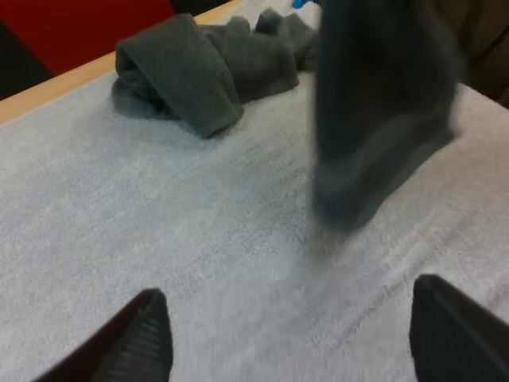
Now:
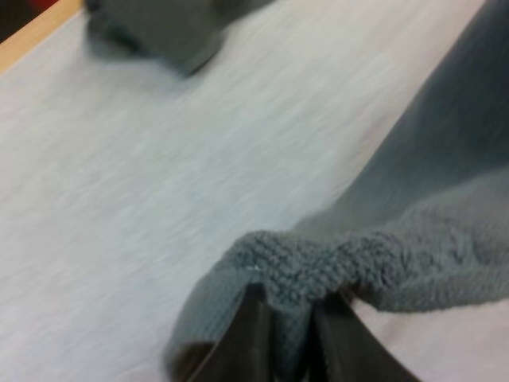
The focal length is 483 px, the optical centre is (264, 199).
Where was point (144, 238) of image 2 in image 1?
[144, 274]
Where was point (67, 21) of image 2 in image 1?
[98, 80]
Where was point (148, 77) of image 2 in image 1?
[168, 134]
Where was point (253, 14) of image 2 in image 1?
[270, 98]
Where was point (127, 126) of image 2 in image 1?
[142, 172]
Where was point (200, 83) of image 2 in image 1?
[216, 145]
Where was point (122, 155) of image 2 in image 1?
[133, 196]
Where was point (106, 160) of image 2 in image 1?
[117, 199]
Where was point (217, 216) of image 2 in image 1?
[221, 261]
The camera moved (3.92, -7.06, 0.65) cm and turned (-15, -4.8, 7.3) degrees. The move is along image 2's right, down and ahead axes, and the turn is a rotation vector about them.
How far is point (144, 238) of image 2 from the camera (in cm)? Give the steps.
Same point in image 1: (144, 274)
Lens distortion: small
Without the rotation = (144, 274) rotated by (15, 4.8, -7.3) degrees = (189, 159)
Shift in y = 159 - 238 = -79 px
Pixels from centre = 159 - 199 = -40 px
Depth = (focal length * move down - pixels from centre * move ahead) / shift = (483 * (-7.06) - (-40) * 0.65) / (-79) = (-3409.98 - (-26)) / (-79) = -3383.98 / (-79) = 42.8 cm
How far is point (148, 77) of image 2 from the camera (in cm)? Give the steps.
Same point in image 1: (168, 134)
Lens distortion: small
Without the rotation = (168, 134) rotated by (15, 4.8, -7.3) degrees = (188, 11)
Shift in y = 11 - 77 = -66 px
Pixels from centre = 11 - 199 = -188 px
Depth = (focal length * move down - pixels from centre * move ahead) / shift = (483 * (-7.06) - (-188) * 0.65) / (-66) = (-3409.98 - (-122.2)) / (-66) = -3287.78 / (-66) = 49.8 cm
